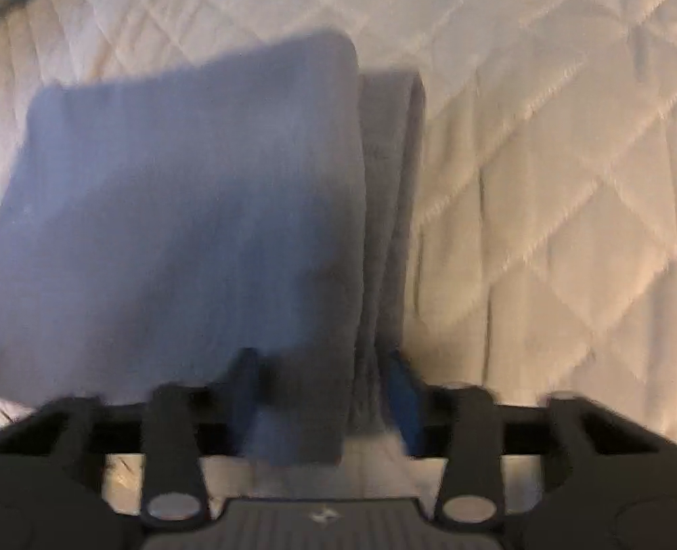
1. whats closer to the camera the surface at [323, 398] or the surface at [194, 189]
Measured from the camera, the closer of the surface at [323, 398] and the surface at [194, 189] is the surface at [323, 398].
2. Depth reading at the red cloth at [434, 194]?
I can't find the red cloth in this picture.
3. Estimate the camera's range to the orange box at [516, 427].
I'd need a view that shows the orange box, and this one doesn't.
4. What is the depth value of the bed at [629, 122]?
Seen from the camera, the bed at [629, 122] lies at a depth of 19 cm.
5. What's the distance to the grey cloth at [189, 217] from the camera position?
The grey cloth at [189, 217] lies at roughly 20 cm from the camera.
